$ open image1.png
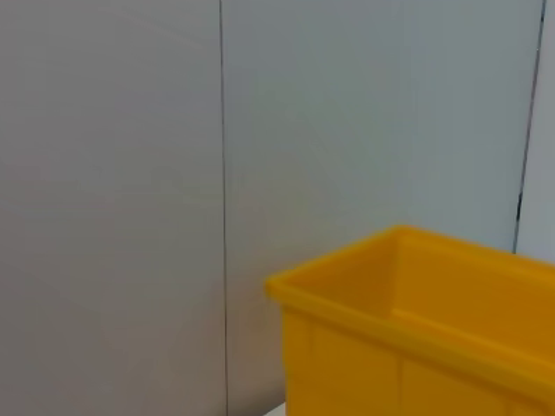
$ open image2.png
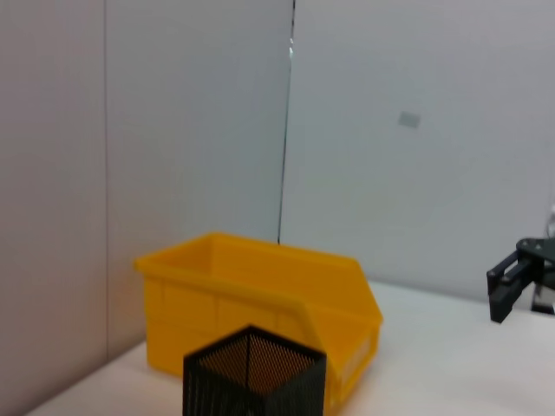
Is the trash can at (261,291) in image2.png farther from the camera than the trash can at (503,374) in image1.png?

yes

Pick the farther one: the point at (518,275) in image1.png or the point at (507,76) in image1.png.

point at (507,76) in image1.png

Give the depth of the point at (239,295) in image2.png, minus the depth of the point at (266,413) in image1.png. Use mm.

-110

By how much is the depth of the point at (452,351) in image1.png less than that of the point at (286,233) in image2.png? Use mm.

498

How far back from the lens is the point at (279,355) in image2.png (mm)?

395

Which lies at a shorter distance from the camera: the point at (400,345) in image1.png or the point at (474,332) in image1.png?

point at (400,345) in image1.png

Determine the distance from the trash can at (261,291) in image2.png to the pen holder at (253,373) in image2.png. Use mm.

79

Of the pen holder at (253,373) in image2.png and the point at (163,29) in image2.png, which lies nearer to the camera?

pen holder at (253,373) in image2.png

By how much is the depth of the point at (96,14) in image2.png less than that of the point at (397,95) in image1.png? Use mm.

149

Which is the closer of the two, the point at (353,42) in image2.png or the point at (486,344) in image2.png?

point at (486,344) in image2.png

